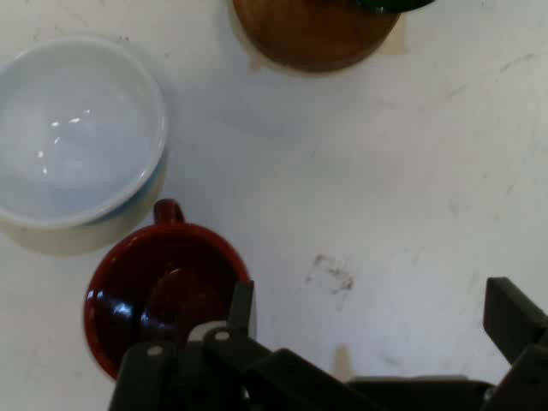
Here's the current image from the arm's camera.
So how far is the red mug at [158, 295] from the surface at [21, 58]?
8.3 inches
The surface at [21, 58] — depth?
15.7 inches
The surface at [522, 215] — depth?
15.7 inches
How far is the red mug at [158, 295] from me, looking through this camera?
15.4 inches
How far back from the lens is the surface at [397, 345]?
14.7 inches
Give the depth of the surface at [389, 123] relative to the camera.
16.8 inches
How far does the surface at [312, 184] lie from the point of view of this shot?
16.4 inches
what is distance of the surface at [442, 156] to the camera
16.4 inches
